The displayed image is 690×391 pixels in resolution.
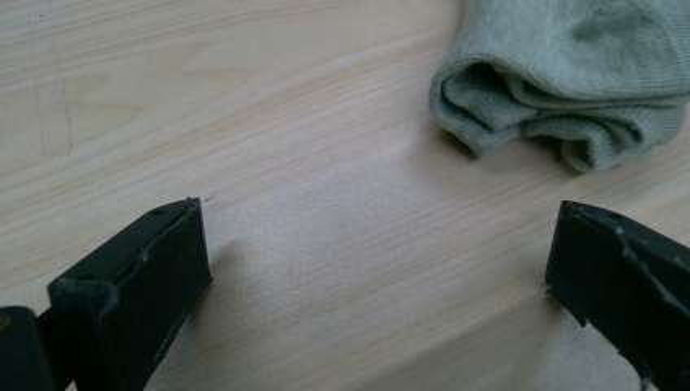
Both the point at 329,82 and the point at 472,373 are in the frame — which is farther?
the point at 329,82

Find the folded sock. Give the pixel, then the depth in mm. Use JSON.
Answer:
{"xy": [570, 74], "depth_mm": 91}

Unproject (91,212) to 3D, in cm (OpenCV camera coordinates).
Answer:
(-7.7, 0.5, 10.6)

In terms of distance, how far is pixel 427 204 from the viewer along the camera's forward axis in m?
0.107

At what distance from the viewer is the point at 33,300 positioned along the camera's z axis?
9.5cm

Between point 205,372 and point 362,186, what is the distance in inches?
2.58

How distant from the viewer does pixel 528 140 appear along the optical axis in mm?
117

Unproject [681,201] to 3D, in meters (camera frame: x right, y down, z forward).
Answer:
(0.102, 0.002, 0.107)

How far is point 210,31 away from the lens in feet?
0.460

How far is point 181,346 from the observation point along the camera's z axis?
0.090 meters

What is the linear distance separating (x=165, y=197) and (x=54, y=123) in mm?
53

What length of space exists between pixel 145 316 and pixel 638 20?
13.0 centimetres

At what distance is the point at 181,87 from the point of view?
12.8 cm

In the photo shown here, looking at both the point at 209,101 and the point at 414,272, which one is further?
the point at 209,101

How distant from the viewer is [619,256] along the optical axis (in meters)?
0.066

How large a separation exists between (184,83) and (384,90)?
0.073 meters

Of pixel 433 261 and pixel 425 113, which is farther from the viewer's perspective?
pixel 425 113

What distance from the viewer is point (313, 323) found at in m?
0.092
